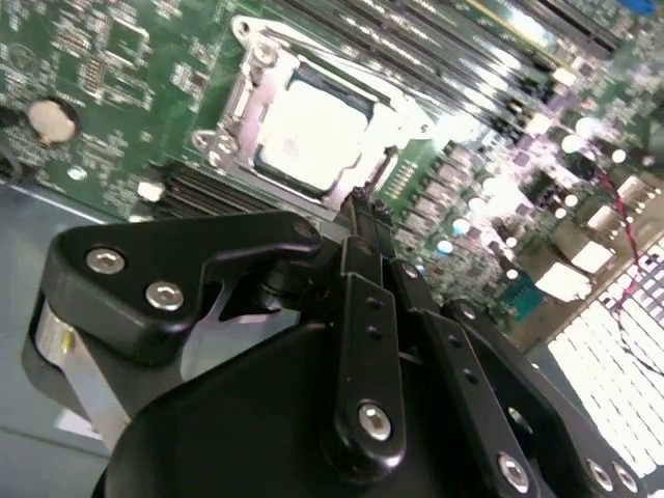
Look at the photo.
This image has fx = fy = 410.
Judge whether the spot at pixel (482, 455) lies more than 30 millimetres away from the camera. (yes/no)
yes
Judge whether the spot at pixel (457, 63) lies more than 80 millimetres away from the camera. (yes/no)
yes
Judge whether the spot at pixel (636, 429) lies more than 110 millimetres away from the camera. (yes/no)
yes
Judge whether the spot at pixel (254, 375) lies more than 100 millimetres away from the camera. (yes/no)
no
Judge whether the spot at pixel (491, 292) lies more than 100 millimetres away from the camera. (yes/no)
yes
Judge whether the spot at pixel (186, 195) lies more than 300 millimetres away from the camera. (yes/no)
no
